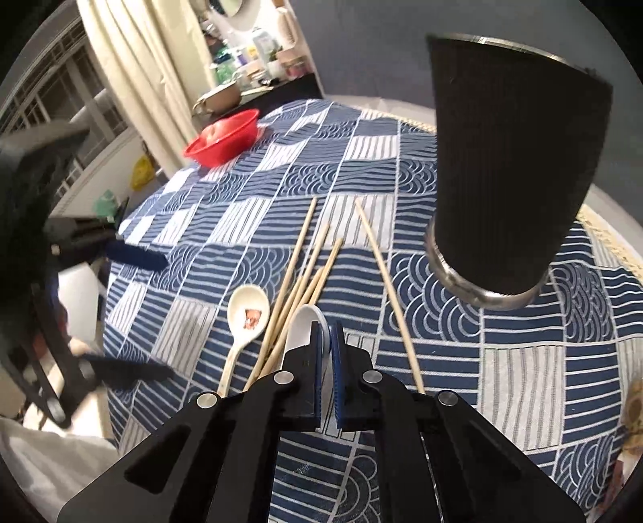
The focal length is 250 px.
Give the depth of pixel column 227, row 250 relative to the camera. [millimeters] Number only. 260
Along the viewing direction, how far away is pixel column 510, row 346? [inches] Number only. 4.8
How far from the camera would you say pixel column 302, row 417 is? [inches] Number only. 2.5
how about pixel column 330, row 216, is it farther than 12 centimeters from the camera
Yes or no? Yes
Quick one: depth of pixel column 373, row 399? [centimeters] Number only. 7.3
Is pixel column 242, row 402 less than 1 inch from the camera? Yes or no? No
